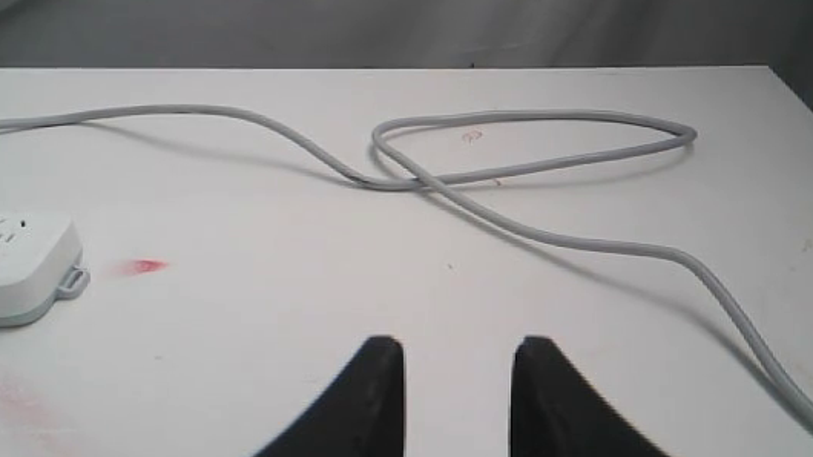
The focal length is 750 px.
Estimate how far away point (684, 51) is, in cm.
97.9
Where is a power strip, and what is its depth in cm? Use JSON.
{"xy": [17, 256], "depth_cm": 39.0}
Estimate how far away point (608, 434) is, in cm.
8.6
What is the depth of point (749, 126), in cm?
59.7
